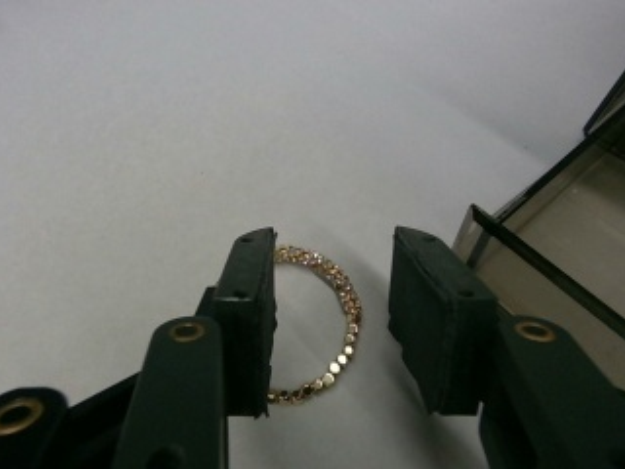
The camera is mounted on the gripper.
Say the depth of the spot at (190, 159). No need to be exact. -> 151 mm
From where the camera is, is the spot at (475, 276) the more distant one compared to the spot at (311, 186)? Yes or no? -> no
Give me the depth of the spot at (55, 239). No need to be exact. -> 138 mm
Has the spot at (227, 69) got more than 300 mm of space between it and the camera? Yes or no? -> no
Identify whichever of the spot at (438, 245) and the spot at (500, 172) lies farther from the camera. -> the spot at (500, 172)
